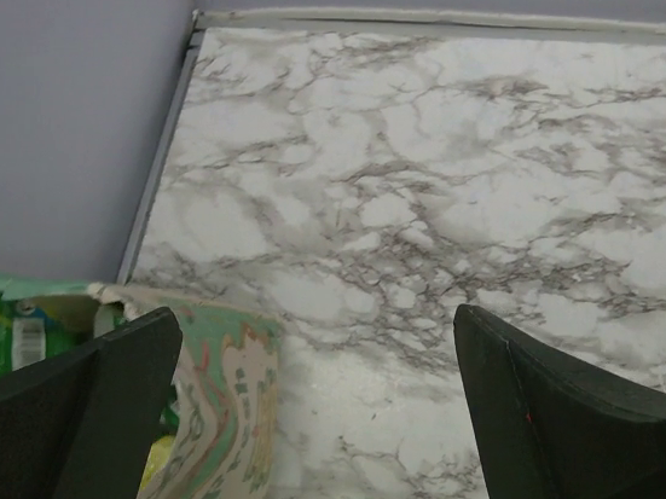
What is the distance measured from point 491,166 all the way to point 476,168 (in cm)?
1.6

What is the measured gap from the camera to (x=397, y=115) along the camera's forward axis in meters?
0.55

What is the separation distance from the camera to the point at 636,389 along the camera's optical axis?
0.261 ft

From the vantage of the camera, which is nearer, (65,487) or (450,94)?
(65,487)

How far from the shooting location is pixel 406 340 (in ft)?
1.50

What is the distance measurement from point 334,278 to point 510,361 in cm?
38.6

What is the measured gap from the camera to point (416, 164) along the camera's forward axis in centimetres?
52.7

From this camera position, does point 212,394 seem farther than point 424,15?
No

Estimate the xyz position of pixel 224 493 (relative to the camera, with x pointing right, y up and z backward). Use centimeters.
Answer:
(-6.7, -15.1, -29.0)

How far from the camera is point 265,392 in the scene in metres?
0.35

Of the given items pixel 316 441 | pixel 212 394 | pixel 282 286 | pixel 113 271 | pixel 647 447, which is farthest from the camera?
pixel 113 271

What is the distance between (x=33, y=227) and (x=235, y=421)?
0.940ft

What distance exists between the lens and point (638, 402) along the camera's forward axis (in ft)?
0.23

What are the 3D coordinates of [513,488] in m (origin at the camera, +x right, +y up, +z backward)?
(0.039, -0.052, -0.102)

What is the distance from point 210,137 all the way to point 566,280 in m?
0.42

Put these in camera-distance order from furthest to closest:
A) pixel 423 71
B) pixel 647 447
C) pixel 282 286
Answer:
pixel 423 71, pixel 282 286, pixel 647 447

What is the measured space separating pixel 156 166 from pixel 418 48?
0.35m

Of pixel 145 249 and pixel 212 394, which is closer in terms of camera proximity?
pixel 212 394

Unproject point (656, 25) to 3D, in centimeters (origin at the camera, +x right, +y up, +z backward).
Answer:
(39.4, 27.2, -56.9)

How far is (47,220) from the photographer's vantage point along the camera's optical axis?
434mm

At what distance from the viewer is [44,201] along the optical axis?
429 mm

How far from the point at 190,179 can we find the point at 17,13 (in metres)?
0.22

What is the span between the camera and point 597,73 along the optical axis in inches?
21.62
